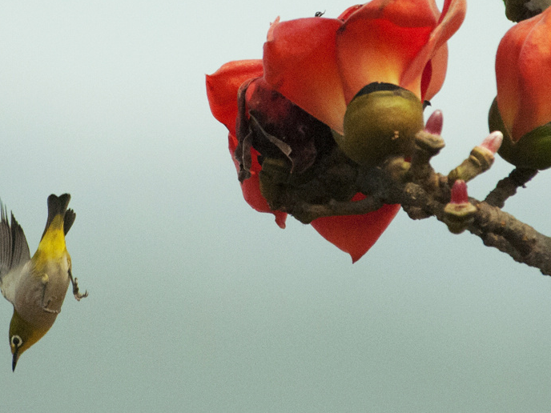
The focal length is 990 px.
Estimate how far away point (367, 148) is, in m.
0.257
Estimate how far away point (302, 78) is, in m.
0.263
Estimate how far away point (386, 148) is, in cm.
25.7
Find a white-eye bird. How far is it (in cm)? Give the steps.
Position in the image: (34, 272)
Endpoints: (14, 370), (50, 195)
Apparent size = √((50 - 14)² + (370 - 195)²) = 179 px
True size ≈ 9.3 cm
Distance from the camera = focal length × true size / apparent size = 990 × 9.3 / 179 = 51.4 cm
